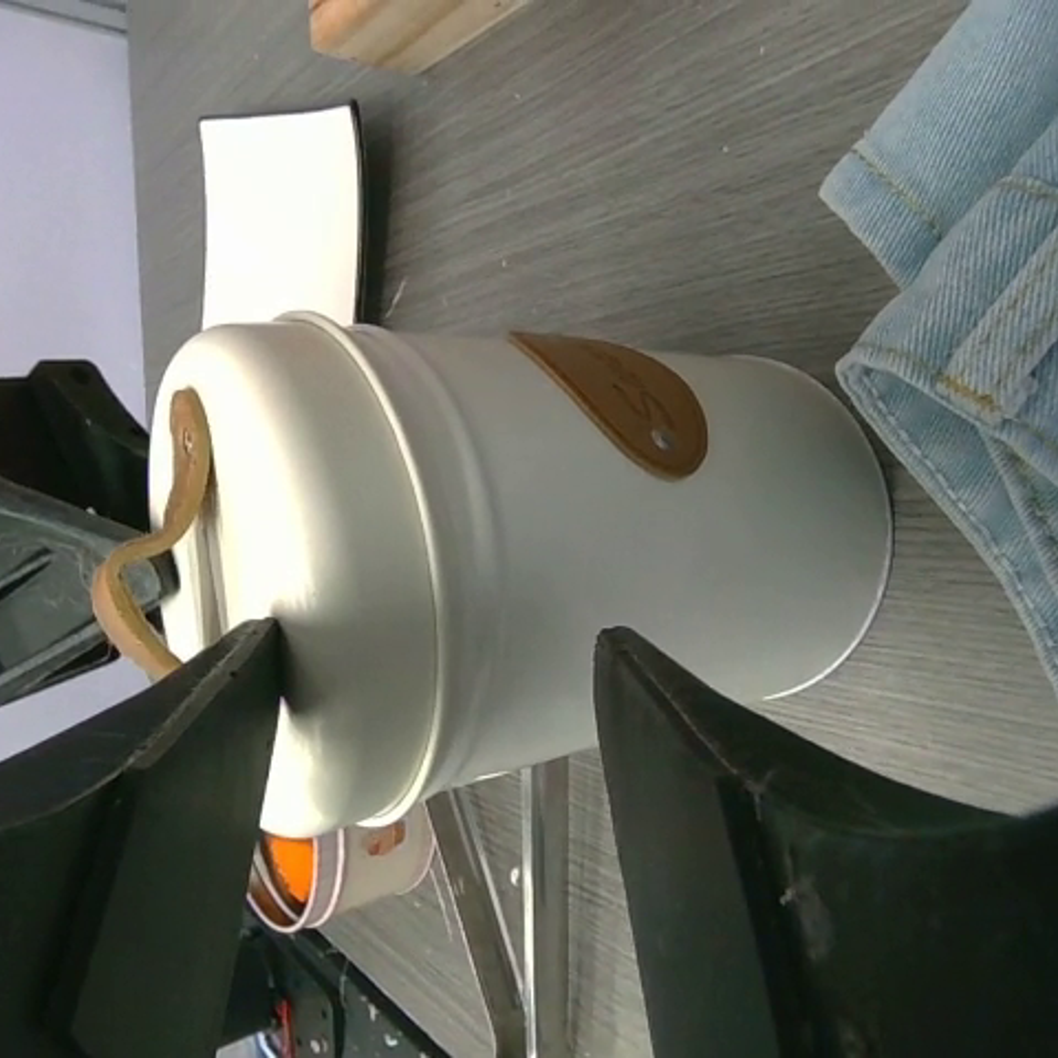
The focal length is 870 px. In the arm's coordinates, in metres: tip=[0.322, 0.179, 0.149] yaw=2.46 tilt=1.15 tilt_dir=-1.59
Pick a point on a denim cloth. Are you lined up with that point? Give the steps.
Denim cloth: at (1008, 186)
Spot straight below the gripper: (438, 642)
Offset right in the image ~ 0.050 m
Offset up in the image ~ 0.081 m
Image right, in the arm's axes = (cos(yaw), sin(yaw)) = (cos(2.46), sin(2.46)) = (-0.777, 0.630)
Image up, in the arm's axes = (-sin(yaw), cos(yaw)) = (-0.630, -0.777)
Move = offset right * image right + offset up * image up = 0.050 * (-0.777, 0.630) + 0.081 * (-0.630, -0.777) = (-0.090, -0.031) m
New position = tip + move = (0.322, 0.179) + (-0.090, -0.031) = (0.232, 0.148) m
Distance to move = sqrt((-0.090)**2 + (-0.031)**2) = 0.095 m
Lined up (within 0.02 m)? 0.095 >= 0.02, so no
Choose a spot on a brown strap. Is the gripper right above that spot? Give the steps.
Brown strap: at (133, 633)
Spot straight below the gripper: (438, 642)
Offset right in the image ~ -0.043 m
Offset up in the image ~ 0.000 m
Image right, in the arm's axes = (cos(yaw), sin(yaw)) = (cos(2.46), sin(2.46)) = (-0.777, 0.630)
Image up, in the arm's axes = (-sin(yaw), cos(yaw)) = (-0.630, -0.777)
Move = offset right * image right + offset up * image up = -0.043 * (-0.777, 0.630) + 0.000 * (-0.630, -0.777) = (0.033, -0.027) m
New position = tip + move = (0.322, 0.179) + (0.033, -0.027) = (0.355, 0.152) m
Distance to move = sqrt(0.033**2 + (-0.027)**2) = 0.043 m
Lined up (within 0.02 m)? 0.043 >= 0.02, so no
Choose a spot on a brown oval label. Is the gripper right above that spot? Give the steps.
Brown oval label: at (631, 395)
Spot straight below the gripper: (438, 642)
Offset right in the image ~ -0.012 m (as if seen from straight overhead; perspective puts the point's pixel right of the landing spot)
Offset up in the image ~ 0.046 m
Image right, in the arm's axes = (cos(yaw), sin(yaw)) = (cos(2.46), sin(2.46)) = (-0.777, 0.630)
Image up, in the arm's axes = (-sin(yaw), cos(yaw)) = (-0.630, -0.777)
Move = offset right * image right + offset up * image up = -0.012 * (-0.777, 0.630) + 0.046 * (-0.630, -0.777) = (-0.020, -0.043) m
New position = tip + move = (0.322, 0.179) + (-0.020, -0.043) = (0.302, 0.136) m
Distance to move = sqrt((-0.020)**2 + (-0.043)**2) = 0.047 m
Lined up (within 0.02 m)? 0.047 >= 0.02, so no
